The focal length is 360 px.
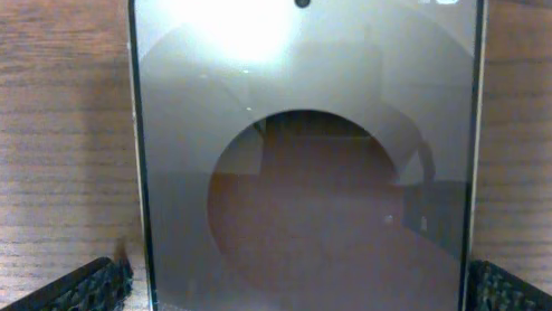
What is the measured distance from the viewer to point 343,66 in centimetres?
8.1

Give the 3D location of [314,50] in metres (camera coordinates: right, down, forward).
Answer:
(0.009, -0.023, 0.081)

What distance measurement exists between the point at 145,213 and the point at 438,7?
0.277 ft

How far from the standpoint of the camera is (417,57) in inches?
3.16

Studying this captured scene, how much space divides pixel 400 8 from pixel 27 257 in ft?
0.371

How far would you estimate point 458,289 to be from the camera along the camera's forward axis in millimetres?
90

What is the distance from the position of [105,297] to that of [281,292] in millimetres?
45

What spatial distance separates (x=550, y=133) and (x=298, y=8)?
69mm

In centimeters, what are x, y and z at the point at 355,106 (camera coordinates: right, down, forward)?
(1.9, -1.1, 8.3)

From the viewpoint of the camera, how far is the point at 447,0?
0.079 meters

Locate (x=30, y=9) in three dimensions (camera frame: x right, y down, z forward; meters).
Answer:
(-0.058, -0.035, 0.088)

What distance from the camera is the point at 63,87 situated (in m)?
0.091

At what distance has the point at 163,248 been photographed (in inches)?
3.66

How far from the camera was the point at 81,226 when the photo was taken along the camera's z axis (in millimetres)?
97

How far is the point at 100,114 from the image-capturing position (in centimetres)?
9.2

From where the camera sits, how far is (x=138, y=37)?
8.4 cm

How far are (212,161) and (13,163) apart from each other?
0.052 m

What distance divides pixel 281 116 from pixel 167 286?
0.173 feet
